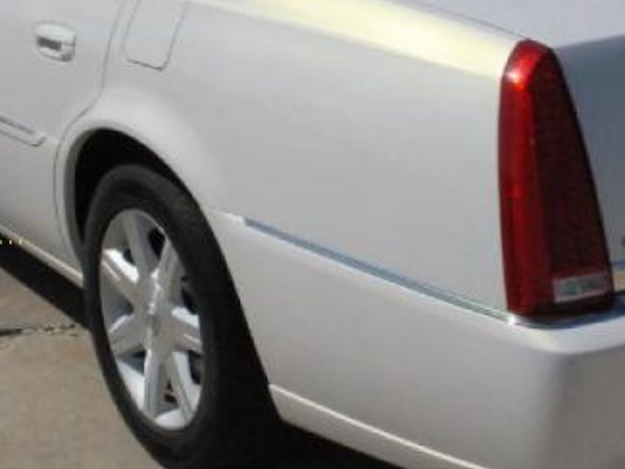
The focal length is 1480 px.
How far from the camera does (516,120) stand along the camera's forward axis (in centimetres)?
246

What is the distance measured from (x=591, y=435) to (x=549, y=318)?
8.1 inches

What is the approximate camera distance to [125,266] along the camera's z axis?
3.51 metres

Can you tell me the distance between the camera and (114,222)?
3.49 metres

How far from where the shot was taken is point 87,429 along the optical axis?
376 cm

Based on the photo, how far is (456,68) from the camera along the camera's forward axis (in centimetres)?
256

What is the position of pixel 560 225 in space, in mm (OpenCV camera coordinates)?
(415, -14, 2463)

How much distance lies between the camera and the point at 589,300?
8.13ft

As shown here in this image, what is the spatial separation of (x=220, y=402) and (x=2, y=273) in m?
1.82

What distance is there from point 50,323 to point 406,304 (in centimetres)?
203

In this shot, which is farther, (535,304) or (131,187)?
(131,187)

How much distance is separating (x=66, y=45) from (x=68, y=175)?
1.05 feet

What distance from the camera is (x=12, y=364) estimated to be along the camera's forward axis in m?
4.15

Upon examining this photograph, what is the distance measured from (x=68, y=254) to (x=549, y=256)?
5.61 ft

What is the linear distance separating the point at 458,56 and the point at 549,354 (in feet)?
1.79

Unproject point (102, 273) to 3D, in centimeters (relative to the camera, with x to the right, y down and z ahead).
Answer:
(-50, 9, 359)

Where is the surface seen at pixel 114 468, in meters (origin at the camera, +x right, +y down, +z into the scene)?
(-0.47, 0.55, 3.56)

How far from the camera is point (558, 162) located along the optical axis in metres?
2.46

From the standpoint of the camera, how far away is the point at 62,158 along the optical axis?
3.63m
